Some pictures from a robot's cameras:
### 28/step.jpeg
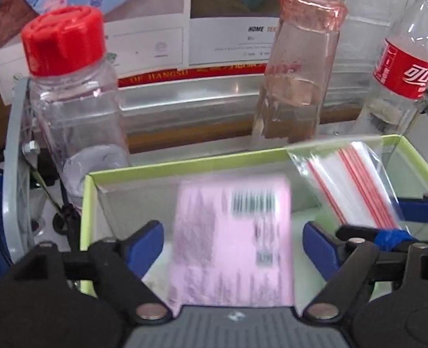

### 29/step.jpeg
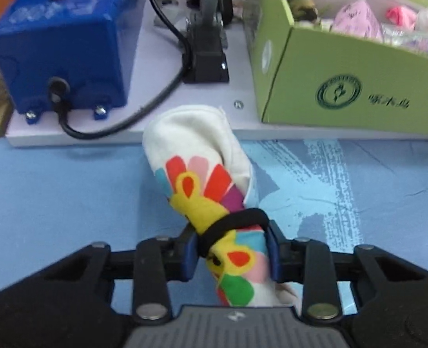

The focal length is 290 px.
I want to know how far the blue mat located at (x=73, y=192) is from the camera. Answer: 7.4 inches
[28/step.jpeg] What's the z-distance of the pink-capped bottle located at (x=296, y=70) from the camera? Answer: 8.3 inches
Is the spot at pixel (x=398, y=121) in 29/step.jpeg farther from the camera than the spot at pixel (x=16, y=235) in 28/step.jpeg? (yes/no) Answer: yes
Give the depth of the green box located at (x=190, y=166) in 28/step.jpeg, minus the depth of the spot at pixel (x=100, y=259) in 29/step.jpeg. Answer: 4.5 inches
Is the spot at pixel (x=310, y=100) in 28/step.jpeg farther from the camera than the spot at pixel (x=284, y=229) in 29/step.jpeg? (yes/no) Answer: yes
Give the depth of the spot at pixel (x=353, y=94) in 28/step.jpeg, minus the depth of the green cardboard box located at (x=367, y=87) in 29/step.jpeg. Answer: 4.9 inches
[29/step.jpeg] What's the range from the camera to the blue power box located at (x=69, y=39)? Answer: 6.0 inches
